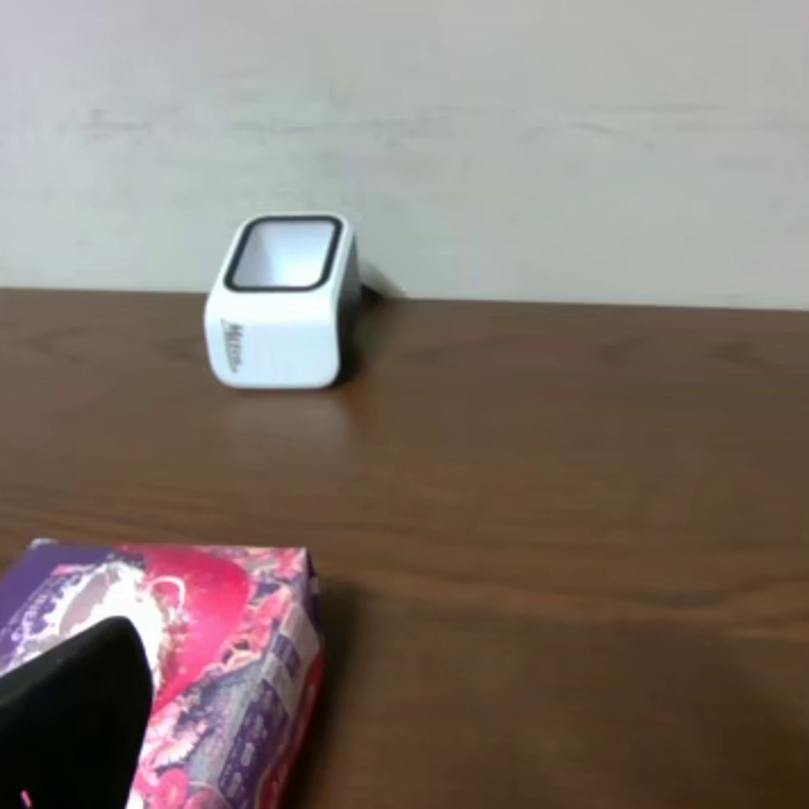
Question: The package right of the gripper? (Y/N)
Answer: N

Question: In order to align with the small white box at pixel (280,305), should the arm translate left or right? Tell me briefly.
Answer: Going by the photo, left.

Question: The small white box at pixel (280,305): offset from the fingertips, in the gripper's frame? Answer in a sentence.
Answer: Go 144 mm left, 64 mm down and 378 mm forward.

